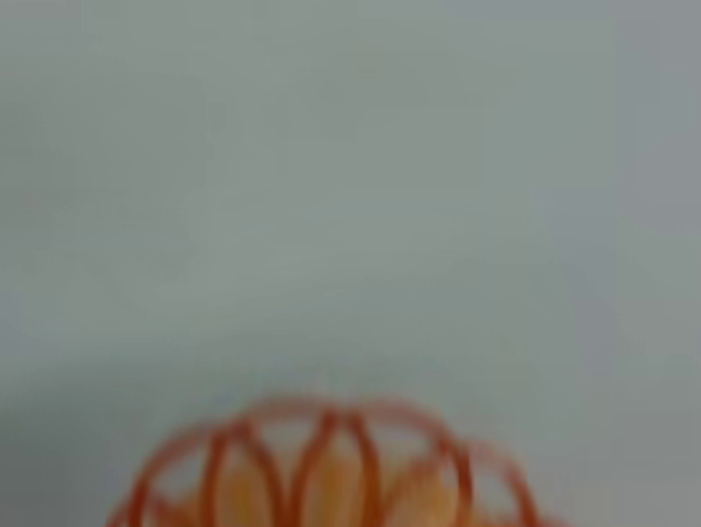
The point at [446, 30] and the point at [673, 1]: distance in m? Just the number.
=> 0.076
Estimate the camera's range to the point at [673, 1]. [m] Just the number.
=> 0.551
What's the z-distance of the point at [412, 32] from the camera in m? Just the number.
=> 0.543
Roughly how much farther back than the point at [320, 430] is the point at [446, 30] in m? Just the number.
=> 0.118
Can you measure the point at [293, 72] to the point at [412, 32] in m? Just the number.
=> 0.043
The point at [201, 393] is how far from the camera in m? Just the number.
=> 0.453
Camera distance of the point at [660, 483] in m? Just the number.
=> 0.439
